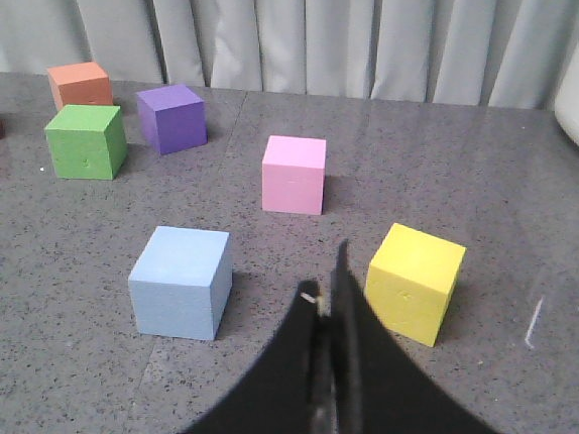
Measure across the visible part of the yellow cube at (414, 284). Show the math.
Actual size ≈ 6.2 cm
Edge pixels: (368, 268), (450, 297)
Size in the image = √((450 − 368)² + (297 − 268)²) = 87 px
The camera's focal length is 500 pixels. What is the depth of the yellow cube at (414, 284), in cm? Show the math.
Depth = focal length × actual size / size in the image = 500 × 6.2 / 87 = 35.6 cm
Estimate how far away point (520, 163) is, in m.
0.65
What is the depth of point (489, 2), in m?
0.70
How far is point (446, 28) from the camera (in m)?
0.73
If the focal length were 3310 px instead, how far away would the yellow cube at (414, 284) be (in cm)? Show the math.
Depth = focal length × actual size / size in the image = 3310 × 6.2 / 87 = 235.9 cm
